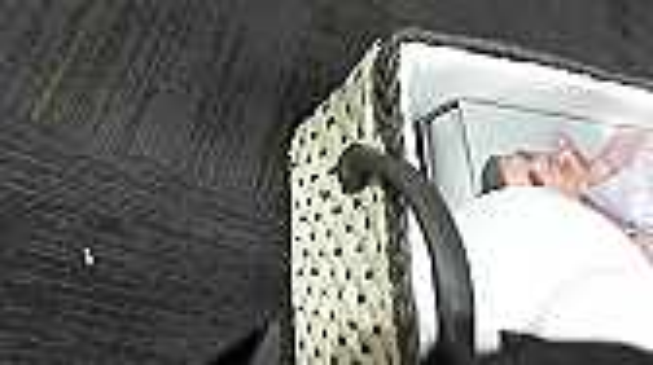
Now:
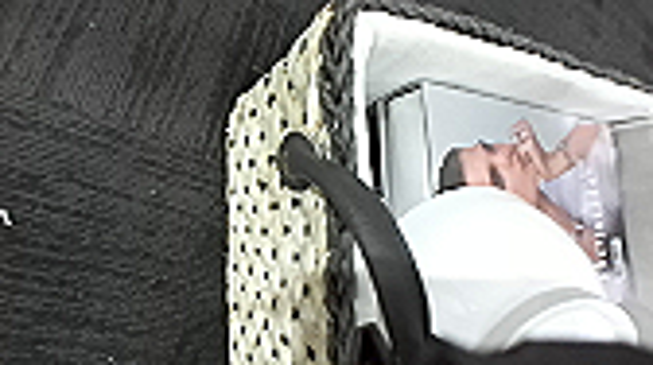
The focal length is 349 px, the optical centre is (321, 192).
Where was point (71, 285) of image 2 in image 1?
[140, 320]
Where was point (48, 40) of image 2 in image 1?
[128, 104]
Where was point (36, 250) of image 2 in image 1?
[112, 287]
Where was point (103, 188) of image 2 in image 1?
[169, 230]
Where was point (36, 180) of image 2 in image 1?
[115, 224]
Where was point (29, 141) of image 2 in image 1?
[110, 190]
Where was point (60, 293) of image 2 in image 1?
[130, 327]
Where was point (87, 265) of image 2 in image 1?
[153, 301]
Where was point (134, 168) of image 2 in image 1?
[195, 211]
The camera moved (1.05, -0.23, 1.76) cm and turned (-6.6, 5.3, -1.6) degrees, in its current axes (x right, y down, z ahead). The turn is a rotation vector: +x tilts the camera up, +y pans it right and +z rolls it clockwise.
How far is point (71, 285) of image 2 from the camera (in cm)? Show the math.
In image 1: (140, 320)
Lens distortion: small
Corrected for the turn = (140, 320) rotated by (6.6, -5.3, 1.6) degrees = (101, 276)
Shift in x = 101 − 71 = 30 px
Pixels from centre = 101 − 321 = -220 px
Depth = (focal length × move right − pixels from centre × move ahead) / shift = (349 × 1.05 − (-220) × 1.76) / 30 = (366.45 − (-387.2)) / 30 = 753.65 / 30 = 25.1 cm
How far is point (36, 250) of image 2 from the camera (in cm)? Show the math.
In image 1: (112, 287)
Lens distortion: small
Corrected for the turn = (112, 287) rotated by (6.6, -5.3, 1.6) degrees = (69, 243)
Shift in x = 69 − 36 = 33 px
Pixels from centre = 69 − 321 = -252 px
Depth = (focal length × move right − pixels from centre × move ahead) / shift = (349 × 1.05 − (-252) × 1.76) / 33 = (366.45 − (-443.52)) / 33 = 809.97 / 33 = 24.5 cm
